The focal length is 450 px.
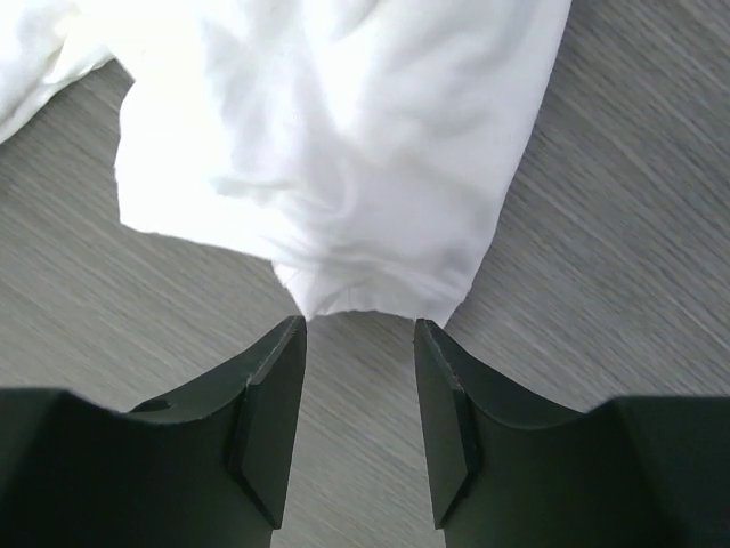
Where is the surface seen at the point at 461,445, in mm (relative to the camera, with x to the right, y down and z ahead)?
(16, 30, 77)

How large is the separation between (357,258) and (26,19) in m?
0.125

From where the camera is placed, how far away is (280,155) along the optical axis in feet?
0.423

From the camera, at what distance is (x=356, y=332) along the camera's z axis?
177 mm

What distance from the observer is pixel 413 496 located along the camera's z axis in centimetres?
19.8

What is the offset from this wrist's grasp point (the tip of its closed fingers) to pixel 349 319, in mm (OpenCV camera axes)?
(-4, 0, 26)

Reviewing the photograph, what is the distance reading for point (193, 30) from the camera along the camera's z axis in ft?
0.374

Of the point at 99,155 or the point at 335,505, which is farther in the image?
the point at 335,505

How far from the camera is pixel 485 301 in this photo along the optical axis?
16.6 centimetres

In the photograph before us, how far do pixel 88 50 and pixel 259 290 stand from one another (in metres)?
0.097

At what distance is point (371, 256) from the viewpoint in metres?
0.146

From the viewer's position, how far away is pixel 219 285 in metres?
0.178

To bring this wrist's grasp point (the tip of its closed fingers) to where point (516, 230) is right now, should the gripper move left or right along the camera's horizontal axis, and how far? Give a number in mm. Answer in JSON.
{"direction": "right", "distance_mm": 55}

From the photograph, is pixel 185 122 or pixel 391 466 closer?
pixel 185 122

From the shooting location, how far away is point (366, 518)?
0.205m

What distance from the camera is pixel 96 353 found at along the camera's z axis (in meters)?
0.195

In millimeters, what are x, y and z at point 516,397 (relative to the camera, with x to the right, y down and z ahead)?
(27, 22, 80)

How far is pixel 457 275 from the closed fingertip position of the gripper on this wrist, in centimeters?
3.7

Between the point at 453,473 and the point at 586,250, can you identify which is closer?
the point at 453,473

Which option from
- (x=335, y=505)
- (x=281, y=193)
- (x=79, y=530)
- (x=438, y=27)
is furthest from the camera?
(x=335, y=505)

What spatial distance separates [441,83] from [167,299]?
135mm

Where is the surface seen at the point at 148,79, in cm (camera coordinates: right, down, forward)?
(-6.1, -5.4, 12.3)

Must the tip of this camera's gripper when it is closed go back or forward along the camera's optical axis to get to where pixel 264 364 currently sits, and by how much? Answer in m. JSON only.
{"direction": "back", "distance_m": 0.050}

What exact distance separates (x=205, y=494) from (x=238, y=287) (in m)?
0.120

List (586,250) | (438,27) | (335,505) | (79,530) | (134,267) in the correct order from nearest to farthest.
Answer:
1. (79,530)
2. (438,27)
3. (586,250)
4. (134,267)
5. (335,505)

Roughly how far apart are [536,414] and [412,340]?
10.6 centimetres

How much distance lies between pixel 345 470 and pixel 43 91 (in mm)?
186
